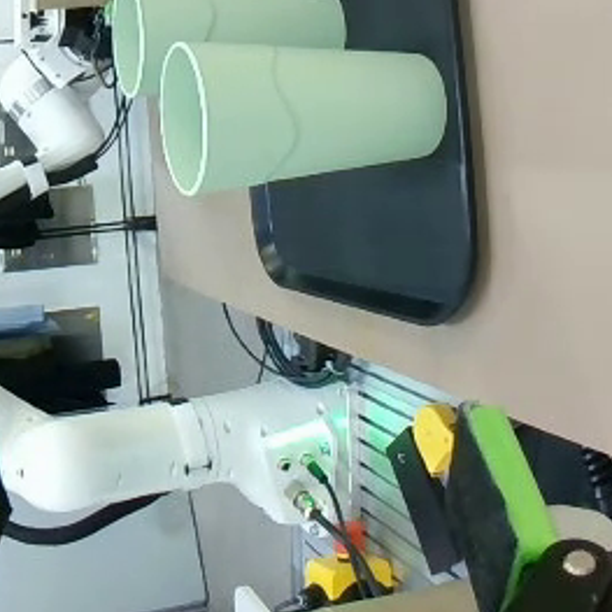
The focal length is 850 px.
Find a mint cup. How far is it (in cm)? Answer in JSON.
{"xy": [252, 112], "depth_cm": 44.5}
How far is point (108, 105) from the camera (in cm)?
121.3
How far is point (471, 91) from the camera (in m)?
0.47
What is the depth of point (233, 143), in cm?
44.4
